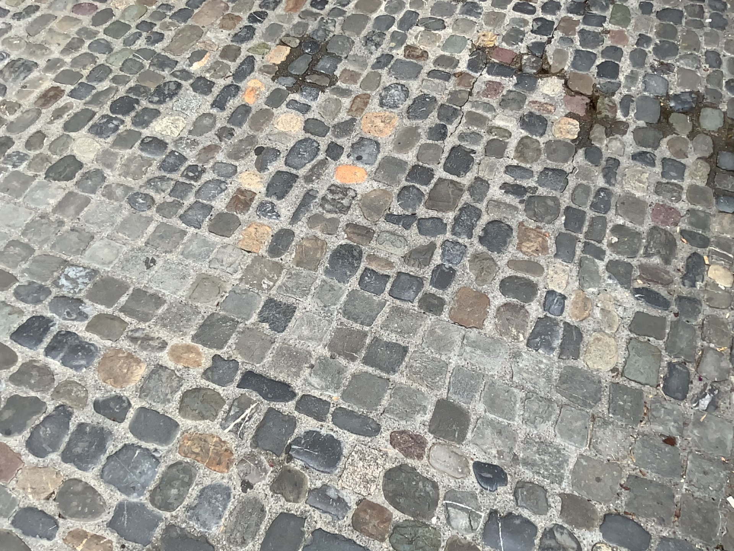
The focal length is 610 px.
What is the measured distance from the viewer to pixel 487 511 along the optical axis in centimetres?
134

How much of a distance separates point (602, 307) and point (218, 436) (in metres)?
1.05

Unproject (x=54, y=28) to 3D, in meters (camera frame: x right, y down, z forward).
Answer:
(-1.18, -0.95, 2.34)

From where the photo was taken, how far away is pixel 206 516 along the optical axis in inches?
52.1

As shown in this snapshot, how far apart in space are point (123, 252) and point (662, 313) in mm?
1504

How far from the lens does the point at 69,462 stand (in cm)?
139

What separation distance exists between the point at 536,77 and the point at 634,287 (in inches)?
35.7

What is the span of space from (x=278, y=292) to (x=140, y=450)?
0.53m

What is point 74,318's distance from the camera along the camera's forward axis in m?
1.61

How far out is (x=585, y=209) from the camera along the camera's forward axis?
1828mm

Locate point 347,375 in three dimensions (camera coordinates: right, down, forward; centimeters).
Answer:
(-3, 25, 153)

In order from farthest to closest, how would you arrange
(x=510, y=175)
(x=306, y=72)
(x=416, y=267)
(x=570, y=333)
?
1. (x=306, y=72)
2. (x=510, y=175)
3. (x=416, y=267)
4. (x=570, y=333)

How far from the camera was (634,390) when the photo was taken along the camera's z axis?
1507 millimetres

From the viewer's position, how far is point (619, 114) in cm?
207

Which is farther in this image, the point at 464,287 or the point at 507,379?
the point at 464,287

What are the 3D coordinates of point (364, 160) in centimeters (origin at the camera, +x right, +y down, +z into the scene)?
(1, -37, 194)

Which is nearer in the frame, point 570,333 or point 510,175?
point 570,333

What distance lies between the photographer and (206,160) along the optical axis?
6.37 ft

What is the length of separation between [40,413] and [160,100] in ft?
3.74

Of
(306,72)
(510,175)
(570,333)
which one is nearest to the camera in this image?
(570,333)

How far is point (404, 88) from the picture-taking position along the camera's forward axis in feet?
7.02

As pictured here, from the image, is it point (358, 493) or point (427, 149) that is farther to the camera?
point (427, 149)

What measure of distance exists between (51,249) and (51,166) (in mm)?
344
